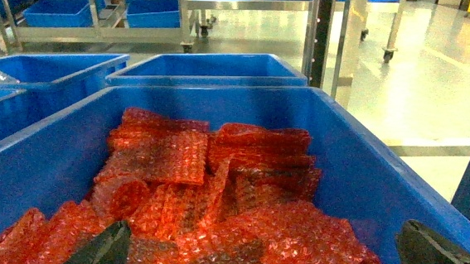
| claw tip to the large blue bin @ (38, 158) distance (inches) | 12.3 |
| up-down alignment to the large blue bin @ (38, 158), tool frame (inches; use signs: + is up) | -4.0 |
